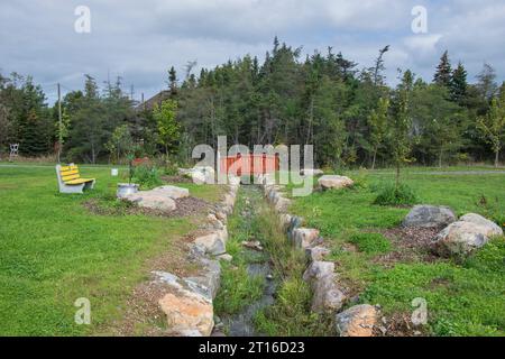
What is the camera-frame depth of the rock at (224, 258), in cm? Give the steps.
Edges: (217, 255), (232, 259)
True size across the line of sight ~ 24.8 cm
Apparent size = sqrt((232 - 217)**2 + (259 - 255)**2) = 16 px
Focal length ~ 420 px
Depth = focal length * true size / apparent size = 420 * 24.8 / 16 = 651.0 cm
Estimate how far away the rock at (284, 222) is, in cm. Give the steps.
Edges: (285, 213), (285, 228)
True size across the line of sight ~ 33.3 cm
Apparent size = 228 - 213 = 15 px
Depth = focal length * true size / apparent size = 420 * 33.3 / 15 = 932.4 cm
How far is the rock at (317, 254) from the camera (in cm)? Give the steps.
Edges: (306, 254), (329, 251)
True size across the line of sight ~ 35.1 cm
Apparent size = sqrt((329 - 306)**2 + (254 - 251)**2) = 23 px
Depth = focal length * true size / apparent size = 420 * 35.1 / 23 = 641.0 cm
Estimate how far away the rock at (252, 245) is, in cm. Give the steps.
Edges: (241, 241), (263, 247)
True size across the line of sight ~ 42.2 cm
Apparent size = sqrt((263 - 241)**2 + (247 - 241)**2) = 23 px
Depth = focal length * true size / apparent size = 420 * 42.2 / 23 = 770.6 cm
